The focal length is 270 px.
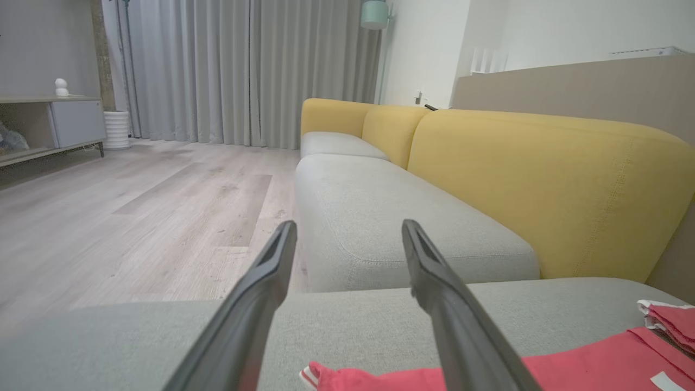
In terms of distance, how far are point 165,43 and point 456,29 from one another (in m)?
3.081

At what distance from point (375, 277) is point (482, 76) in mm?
1461

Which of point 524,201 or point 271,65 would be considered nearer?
point 524,201

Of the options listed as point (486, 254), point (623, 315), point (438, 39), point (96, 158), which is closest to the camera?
point (623, 315)

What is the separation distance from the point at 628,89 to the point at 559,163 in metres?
0.409

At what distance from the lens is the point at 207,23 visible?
289.5 cm

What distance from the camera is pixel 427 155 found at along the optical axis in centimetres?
140.1

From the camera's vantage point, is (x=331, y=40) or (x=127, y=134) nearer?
(x=127, y=134)

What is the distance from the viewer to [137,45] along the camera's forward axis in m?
2.839

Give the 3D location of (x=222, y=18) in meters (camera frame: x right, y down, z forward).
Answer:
(-1.399, -2.127, 2.907)

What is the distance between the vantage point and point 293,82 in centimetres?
327.5

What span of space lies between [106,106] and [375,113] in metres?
2.533

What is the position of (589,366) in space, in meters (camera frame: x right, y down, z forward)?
(0.268, 0.177, 0.277)

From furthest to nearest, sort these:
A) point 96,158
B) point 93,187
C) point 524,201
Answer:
1. point 96,158
2. point 93,187
3. point 524,201

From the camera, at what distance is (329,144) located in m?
1.937

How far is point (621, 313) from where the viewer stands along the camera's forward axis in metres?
0.394

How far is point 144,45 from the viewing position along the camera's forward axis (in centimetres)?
285.1

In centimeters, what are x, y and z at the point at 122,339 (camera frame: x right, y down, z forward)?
(-24.7, 14.6, 28.0)

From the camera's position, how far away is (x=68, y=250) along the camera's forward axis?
985mm

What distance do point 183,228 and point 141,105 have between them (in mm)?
2770

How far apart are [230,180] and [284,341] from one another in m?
1.928

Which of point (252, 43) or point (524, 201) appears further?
point (252, 43)

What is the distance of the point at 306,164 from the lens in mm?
1321
